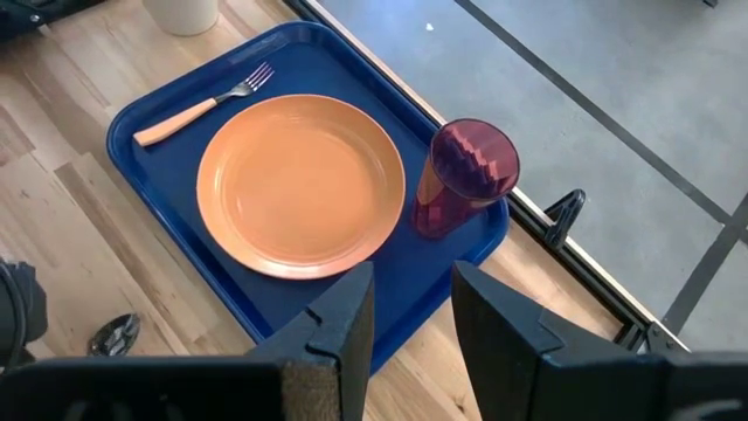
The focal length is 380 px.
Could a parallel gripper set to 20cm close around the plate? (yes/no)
No
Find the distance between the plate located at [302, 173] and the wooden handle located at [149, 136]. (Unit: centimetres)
Just about 19.9cm.
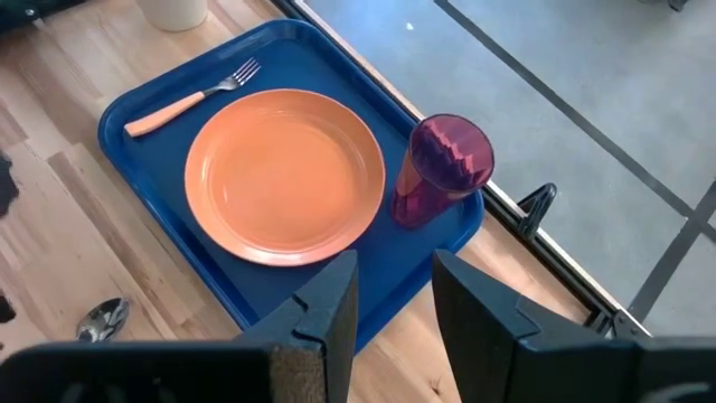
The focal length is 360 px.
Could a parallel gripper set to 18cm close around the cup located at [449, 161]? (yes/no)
Yes
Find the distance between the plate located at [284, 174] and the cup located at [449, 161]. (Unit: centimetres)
Just about 23.2cm.
